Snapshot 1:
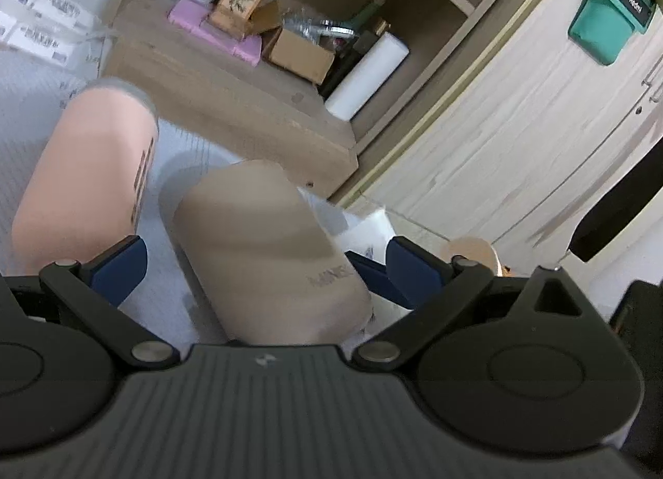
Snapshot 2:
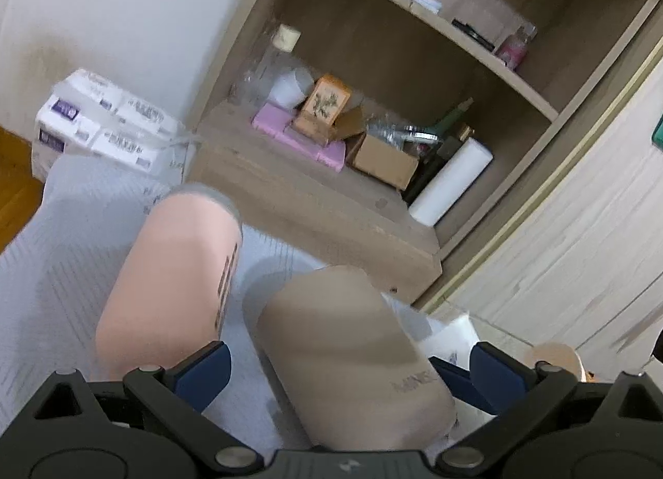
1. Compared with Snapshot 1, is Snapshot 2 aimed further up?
Yes
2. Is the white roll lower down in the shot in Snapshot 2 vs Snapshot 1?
Yes
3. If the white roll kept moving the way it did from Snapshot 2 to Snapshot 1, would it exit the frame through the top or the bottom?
The top
